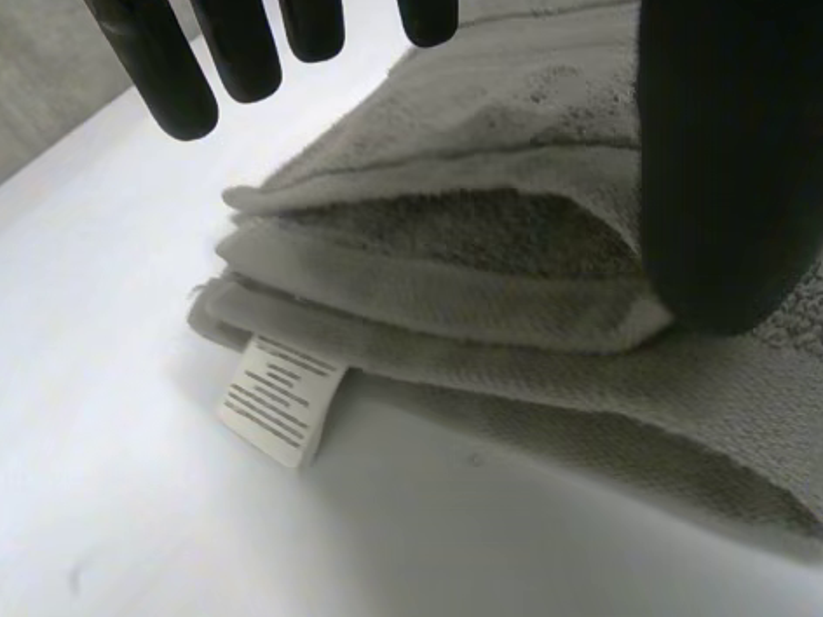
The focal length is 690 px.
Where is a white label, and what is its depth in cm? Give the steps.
Pixel: (276, 400)
Edges: (259, 447), (302, 352)
Size in pixels = sqrt((302 - 259)^2 + (447 - 352)^2) = 104 px
Actual size ≈ 2.7 cm
Distance = focal length * actual size / size in pixels = 690 * 2.7 / 104 = 17.9 cm
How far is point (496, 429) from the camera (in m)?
0.157
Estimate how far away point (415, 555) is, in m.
0.140
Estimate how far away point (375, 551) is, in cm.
14.4
